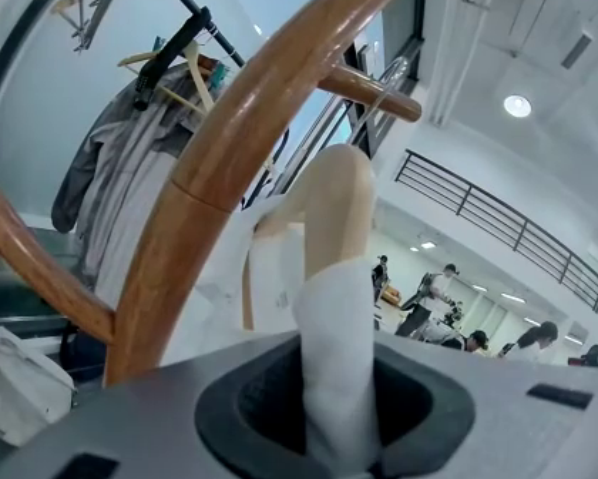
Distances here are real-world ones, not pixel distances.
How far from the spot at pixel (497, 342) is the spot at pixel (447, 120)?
21.6 ft
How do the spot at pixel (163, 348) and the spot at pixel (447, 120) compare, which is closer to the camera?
The spot at pixel (163, 348)
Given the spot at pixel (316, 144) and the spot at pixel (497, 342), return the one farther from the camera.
The spot at pixel (497, 342)
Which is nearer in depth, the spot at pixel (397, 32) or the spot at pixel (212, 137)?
The spot at pixel (212, 137)
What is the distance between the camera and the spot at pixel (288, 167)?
5.5 ft
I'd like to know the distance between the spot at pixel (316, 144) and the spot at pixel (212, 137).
6.1 ft
